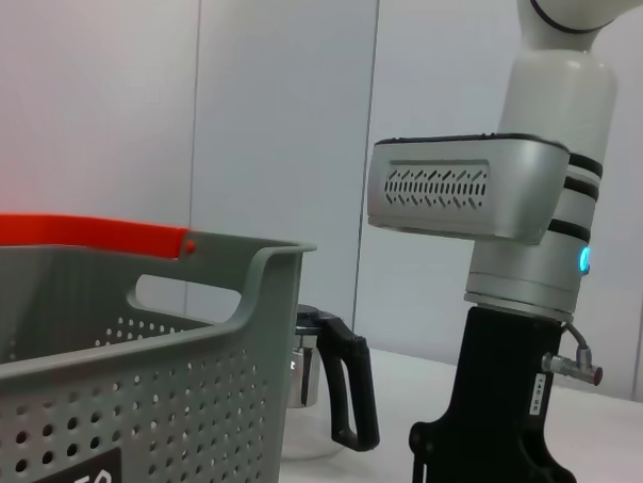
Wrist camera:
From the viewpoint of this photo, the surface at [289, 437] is 58 cm away.
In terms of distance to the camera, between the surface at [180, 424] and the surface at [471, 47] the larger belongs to the surface at [471, 47].
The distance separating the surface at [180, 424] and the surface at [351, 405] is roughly 28 cm.
